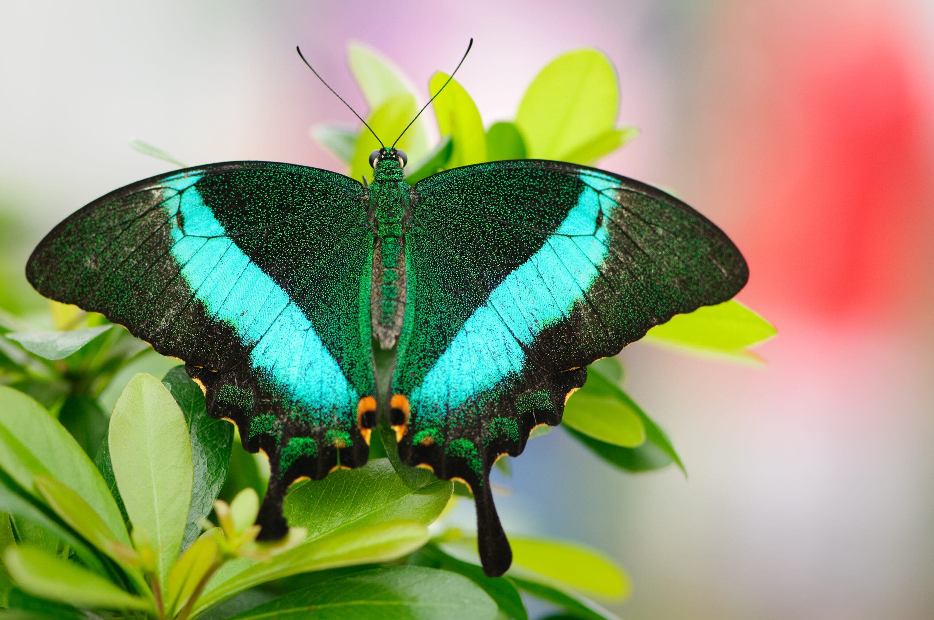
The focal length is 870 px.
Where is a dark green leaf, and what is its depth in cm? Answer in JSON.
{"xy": [202, 448], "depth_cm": 11.5}
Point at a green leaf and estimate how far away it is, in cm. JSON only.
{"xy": [152, 464], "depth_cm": 10.6}
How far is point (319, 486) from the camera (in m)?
0.112
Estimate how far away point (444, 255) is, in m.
0.142
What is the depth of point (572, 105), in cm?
14.7
